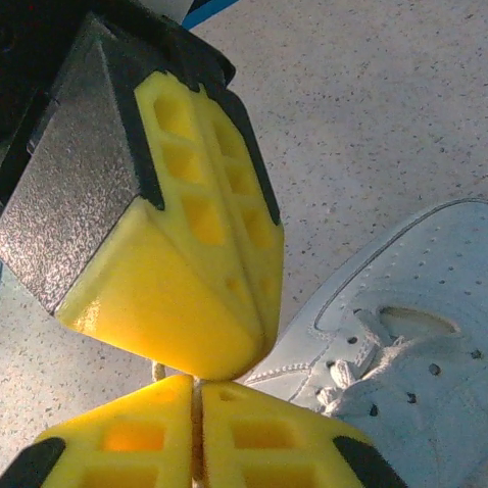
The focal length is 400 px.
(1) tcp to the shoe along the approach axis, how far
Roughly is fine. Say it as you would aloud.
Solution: Four centimetres.
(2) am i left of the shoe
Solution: Yes.
